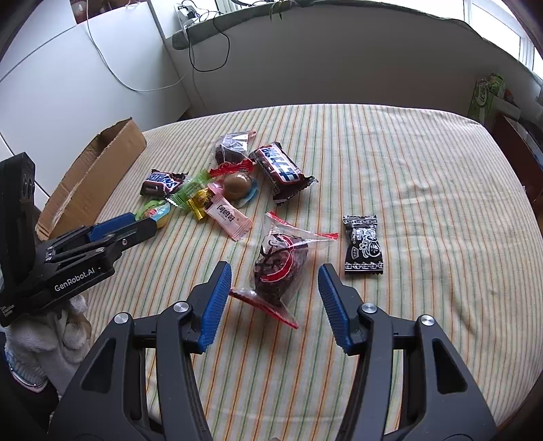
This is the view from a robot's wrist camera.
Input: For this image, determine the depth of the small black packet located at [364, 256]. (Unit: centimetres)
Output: 13.7 cm.
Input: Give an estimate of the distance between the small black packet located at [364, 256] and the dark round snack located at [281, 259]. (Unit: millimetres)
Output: 63 mm.
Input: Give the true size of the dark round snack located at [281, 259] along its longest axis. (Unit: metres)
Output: 0.041 m.
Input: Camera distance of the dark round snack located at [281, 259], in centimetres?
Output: 11.8 cm.
